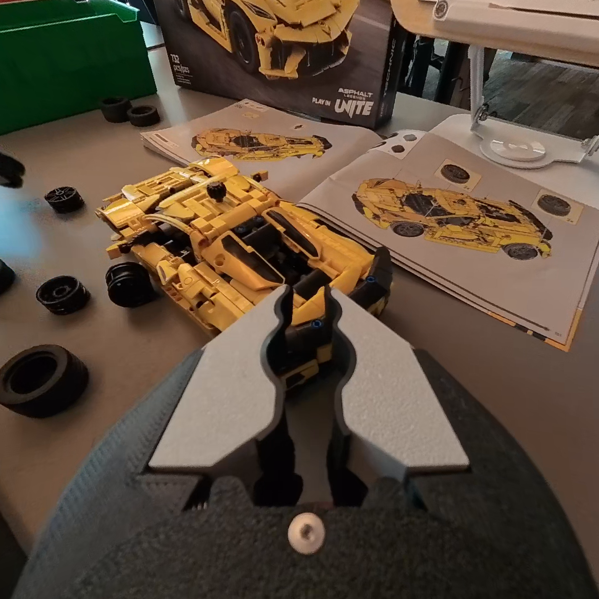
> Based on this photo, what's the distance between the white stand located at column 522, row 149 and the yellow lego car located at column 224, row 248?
About 39.9 centimeters apart.
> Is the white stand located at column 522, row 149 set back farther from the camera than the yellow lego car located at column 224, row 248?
Yes
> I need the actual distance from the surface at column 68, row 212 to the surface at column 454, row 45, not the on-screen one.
I'd say 176.6 centimeters.
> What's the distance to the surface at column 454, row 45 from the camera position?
I'd say 143.0 centimeters.
